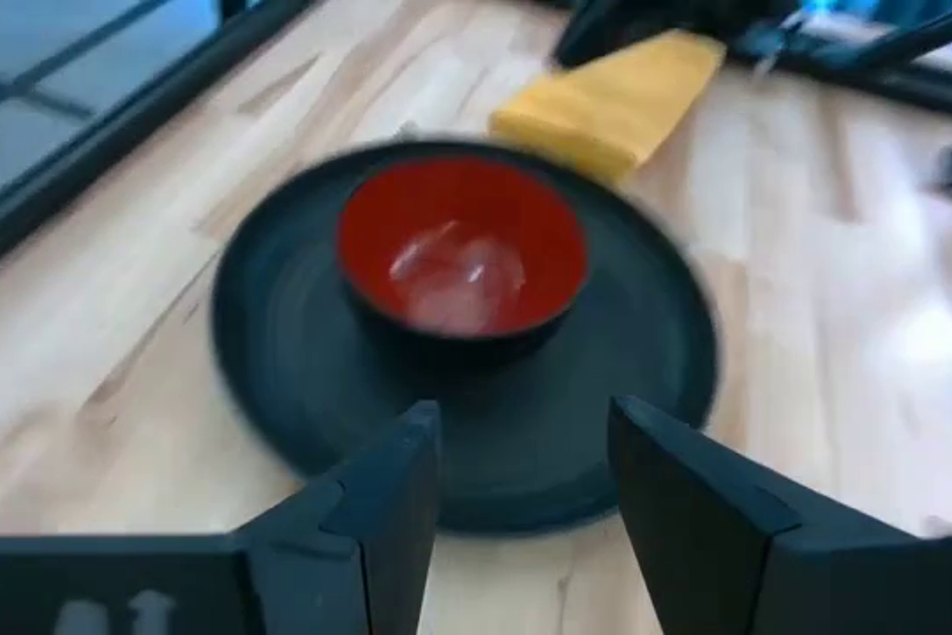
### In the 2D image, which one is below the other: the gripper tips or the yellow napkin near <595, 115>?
The gripper tips

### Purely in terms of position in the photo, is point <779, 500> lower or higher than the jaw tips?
Lower

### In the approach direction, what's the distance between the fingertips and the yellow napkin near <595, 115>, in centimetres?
36.9 cm

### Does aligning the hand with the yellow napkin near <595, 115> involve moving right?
Yes

